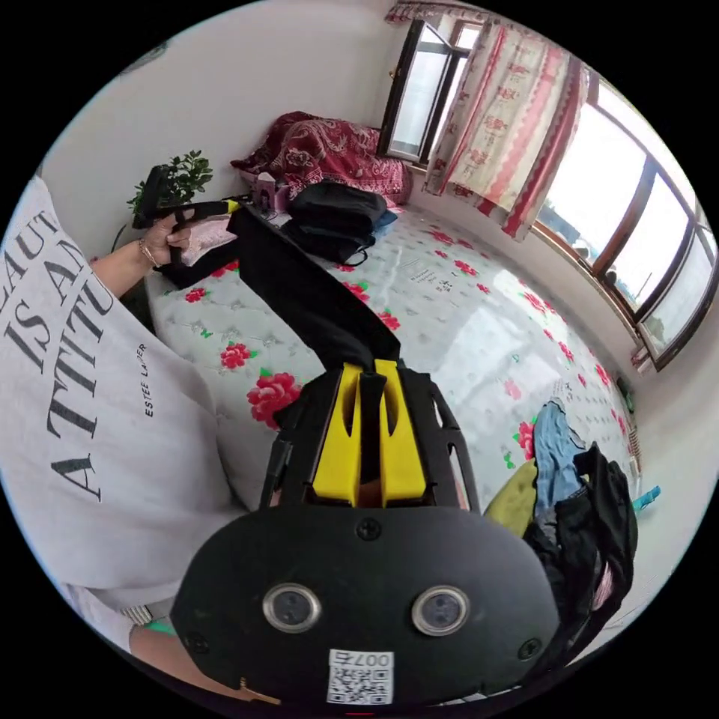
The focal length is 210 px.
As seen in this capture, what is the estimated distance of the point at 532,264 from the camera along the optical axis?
1.185 m

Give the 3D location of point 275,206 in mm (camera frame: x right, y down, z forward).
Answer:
(-500, -935, 958)

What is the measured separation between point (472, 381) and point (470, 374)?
0.080 feet

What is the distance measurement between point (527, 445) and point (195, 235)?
1275 mm

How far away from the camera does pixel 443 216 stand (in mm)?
1468

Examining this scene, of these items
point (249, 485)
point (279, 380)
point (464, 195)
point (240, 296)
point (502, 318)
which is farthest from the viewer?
point (464, 195)

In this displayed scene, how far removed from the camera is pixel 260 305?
58.7 cm

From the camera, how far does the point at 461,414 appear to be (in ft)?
1.660

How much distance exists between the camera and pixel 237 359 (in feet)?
1.548

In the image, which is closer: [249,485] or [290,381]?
[249,485]

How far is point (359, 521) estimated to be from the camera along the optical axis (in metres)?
0.046

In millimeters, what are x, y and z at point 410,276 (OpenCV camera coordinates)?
(213, -382, 833)

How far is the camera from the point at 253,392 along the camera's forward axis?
1.425 feet

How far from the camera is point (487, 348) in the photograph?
0.674m

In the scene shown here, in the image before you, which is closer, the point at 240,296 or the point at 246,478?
the point at 246,478

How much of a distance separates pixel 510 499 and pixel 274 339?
2.426 feet

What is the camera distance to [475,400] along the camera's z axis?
1.769 ft

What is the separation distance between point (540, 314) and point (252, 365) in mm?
1454

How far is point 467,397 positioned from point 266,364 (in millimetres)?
539

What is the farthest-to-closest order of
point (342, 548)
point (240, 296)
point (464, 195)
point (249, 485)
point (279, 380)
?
point (464, 195), point (240, 296), point (279, 380), point (249, 485), point (342, 548)

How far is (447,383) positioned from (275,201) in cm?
129.9

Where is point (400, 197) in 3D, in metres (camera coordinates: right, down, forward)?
(0.346, -1.481, 1.474)

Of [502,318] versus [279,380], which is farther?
[502,318]
